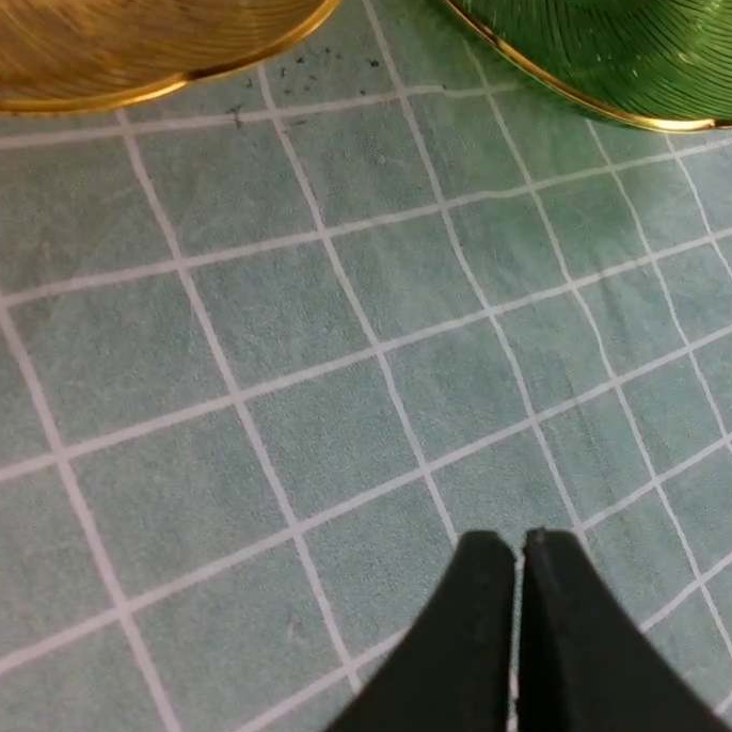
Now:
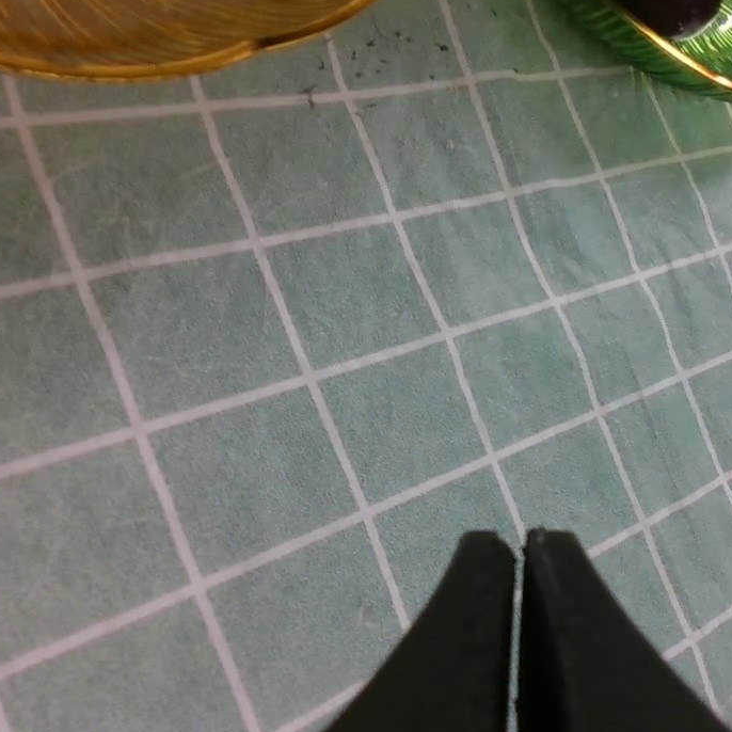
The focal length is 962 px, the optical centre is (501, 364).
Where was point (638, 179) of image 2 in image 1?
[569, 190]
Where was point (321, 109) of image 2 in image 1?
[248, 128]
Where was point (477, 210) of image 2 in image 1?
[409, 224]
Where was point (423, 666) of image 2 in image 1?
on the gripper
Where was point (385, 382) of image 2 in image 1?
[314, 399]
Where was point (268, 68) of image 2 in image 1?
[194, 90]
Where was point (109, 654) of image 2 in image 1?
[34, 681]
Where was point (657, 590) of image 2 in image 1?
hidden
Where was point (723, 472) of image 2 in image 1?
[657, 474]
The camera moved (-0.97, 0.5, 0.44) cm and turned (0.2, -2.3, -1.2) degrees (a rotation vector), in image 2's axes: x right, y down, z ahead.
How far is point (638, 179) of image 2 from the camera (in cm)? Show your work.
In image 1: (569, 190)
Lens distortion: small
Without the rotation = (569, 190) rotated by (-0.2, 2.3, 1.2) degrees = (611, 195)
Parallax in x = 611 - 638 = -27 px
Pixels from centre = 611 - 501 = 110 px
Depth = (focal length × move right - pixels from centre × move ahead) / parallax = (962 × (-0.97) - 110 × 0.44) / (-27) = (-933.14 - 48.4) / (-27) = -981.54 / (-27) = 36.4 cm
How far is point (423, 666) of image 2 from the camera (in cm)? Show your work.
In image 1: it moves with the camera, so can't triangulate
Estimated depth ≈ 8.3 cm
